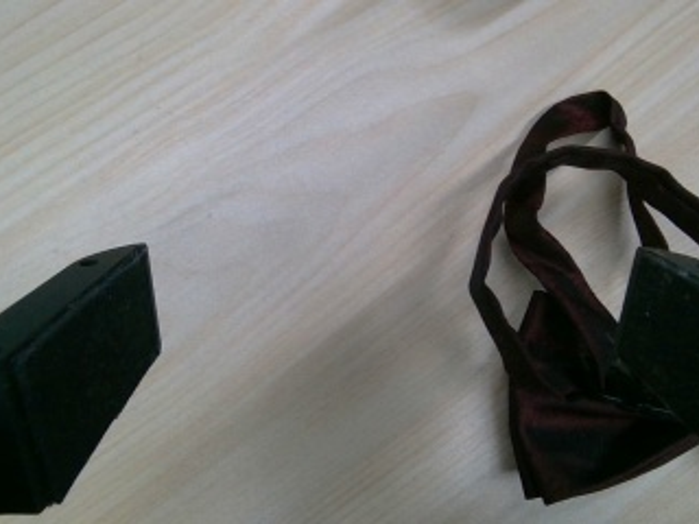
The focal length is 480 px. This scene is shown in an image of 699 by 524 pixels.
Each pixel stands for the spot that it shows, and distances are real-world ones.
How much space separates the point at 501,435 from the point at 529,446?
0.036 feet

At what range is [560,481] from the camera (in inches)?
5.20

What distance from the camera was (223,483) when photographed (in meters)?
0.144

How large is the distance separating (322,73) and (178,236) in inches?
2.93

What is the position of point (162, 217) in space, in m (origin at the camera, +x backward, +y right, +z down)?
(-0.157, -0.062, -0.015)

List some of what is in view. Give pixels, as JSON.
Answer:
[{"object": "bow tie", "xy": [551, 328]}]

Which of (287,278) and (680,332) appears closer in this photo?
(680,332)

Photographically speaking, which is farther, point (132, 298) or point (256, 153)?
point (256, 153)

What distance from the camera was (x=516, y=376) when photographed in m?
0.137

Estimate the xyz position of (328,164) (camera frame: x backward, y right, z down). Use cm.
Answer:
(-15.9, -0.7, -3.2)

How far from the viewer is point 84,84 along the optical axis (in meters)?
0.165

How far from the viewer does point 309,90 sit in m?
0.163

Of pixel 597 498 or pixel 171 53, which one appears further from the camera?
pixel 171 53

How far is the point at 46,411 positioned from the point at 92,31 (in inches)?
6.09

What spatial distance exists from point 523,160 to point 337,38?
77 millimetres

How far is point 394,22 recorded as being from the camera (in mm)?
166

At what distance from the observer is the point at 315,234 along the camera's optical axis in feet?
0.509

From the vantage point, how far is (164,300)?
0.153 m
